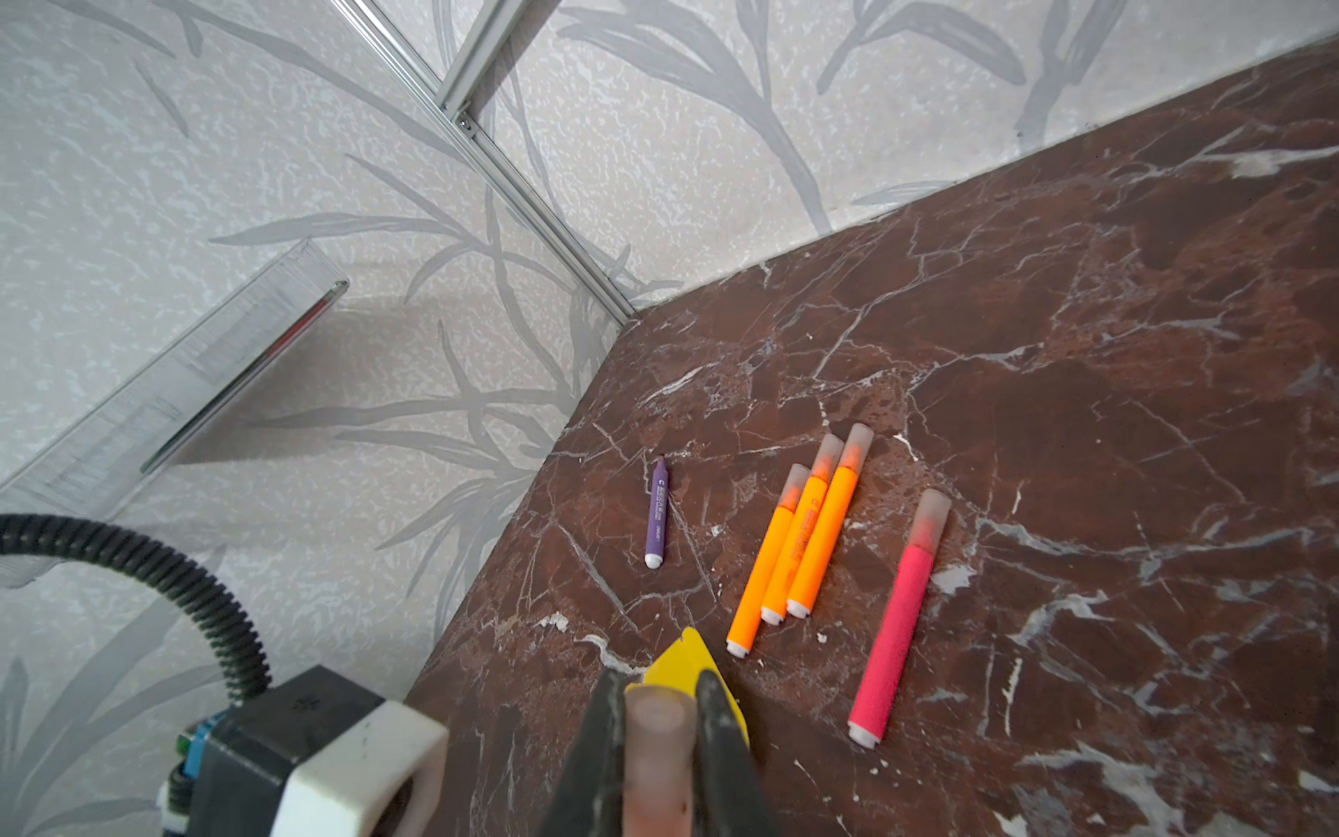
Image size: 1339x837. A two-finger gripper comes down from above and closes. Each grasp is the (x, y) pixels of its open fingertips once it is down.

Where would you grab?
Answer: [[769, 513], [849, 575]]

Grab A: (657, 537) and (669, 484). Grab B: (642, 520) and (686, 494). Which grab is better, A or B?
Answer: B

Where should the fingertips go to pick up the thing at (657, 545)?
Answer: [[642, 518], [686, 502]]

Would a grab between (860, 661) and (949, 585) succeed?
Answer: No

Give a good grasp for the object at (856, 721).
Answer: [[875, 603], [941, 624]]

